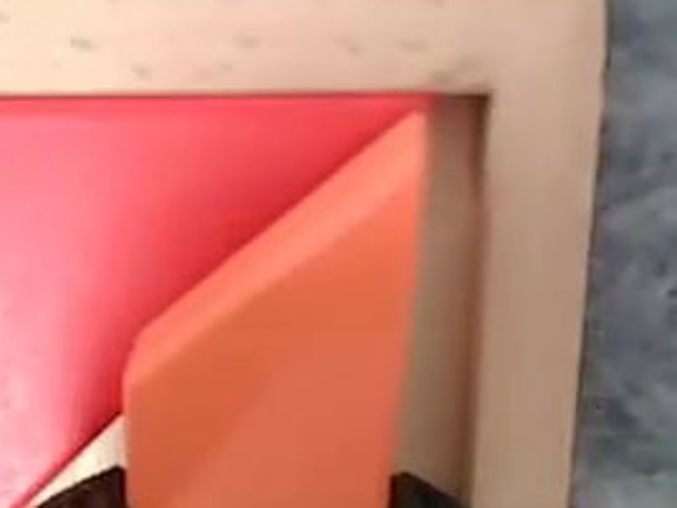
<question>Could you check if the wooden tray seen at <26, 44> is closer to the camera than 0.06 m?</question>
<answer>No.</answer>
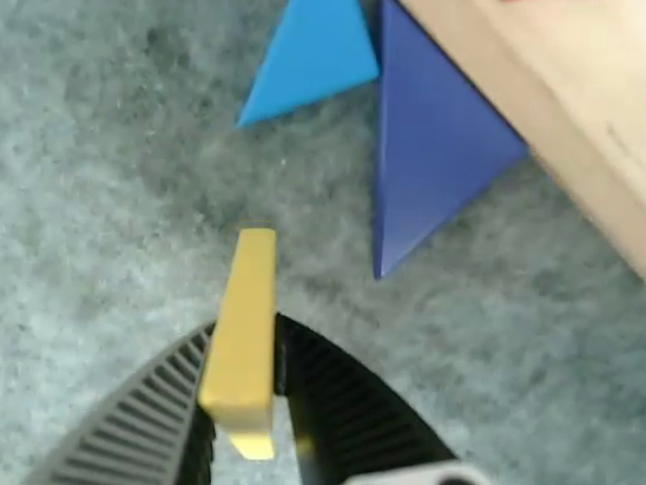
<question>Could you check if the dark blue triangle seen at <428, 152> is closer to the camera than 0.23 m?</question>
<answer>Yes.</answer>
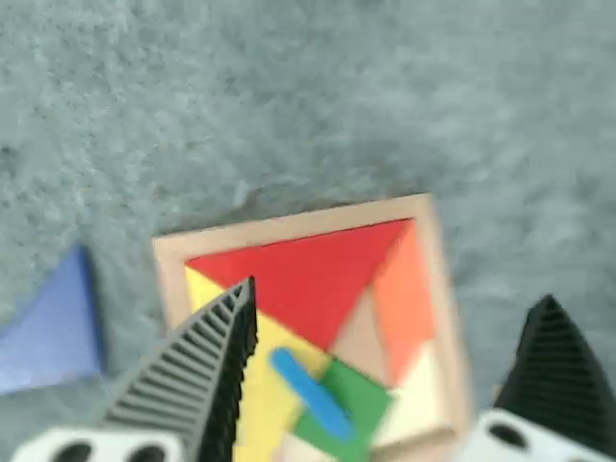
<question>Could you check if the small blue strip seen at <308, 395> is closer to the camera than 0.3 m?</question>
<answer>Yes.</answer>
